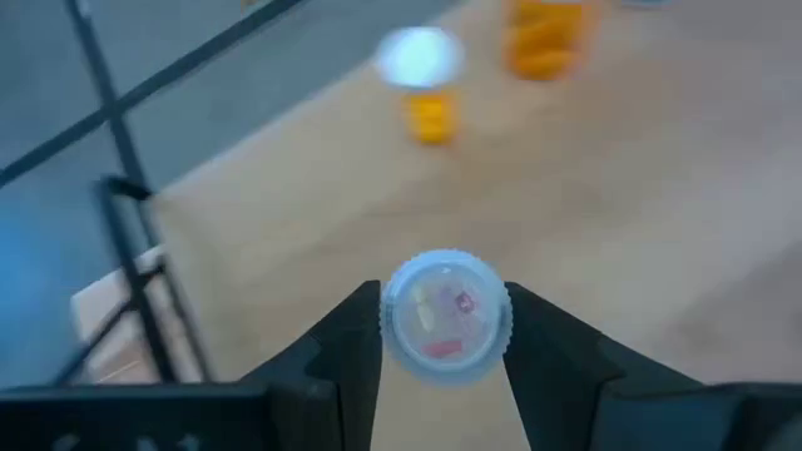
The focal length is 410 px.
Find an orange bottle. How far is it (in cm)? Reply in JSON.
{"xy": [546, 20], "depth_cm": 19.8}
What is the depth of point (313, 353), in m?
0.067
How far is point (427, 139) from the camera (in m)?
0.207
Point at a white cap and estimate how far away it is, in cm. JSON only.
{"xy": [419, 55], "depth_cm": 15.5}
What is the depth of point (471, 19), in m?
0.222
